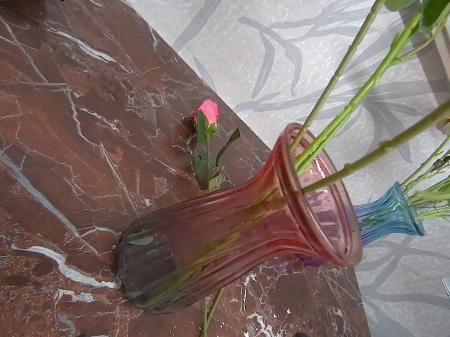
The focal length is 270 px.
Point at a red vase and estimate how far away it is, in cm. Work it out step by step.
Position in the image: (186, 249)
Opposite edges: (117, 247), (345, 188)
Size in the image = √((345 − 117)² + (247 − 188)²) = 236 px
Physical size ≈ 21.5 cm
Depth = focal length × physical size ÷ size in the image = 270 × 21.5 ÷ 236 = 24.6 cm
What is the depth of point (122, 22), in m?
0.48
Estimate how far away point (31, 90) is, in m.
0.31
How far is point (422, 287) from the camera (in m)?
0.76
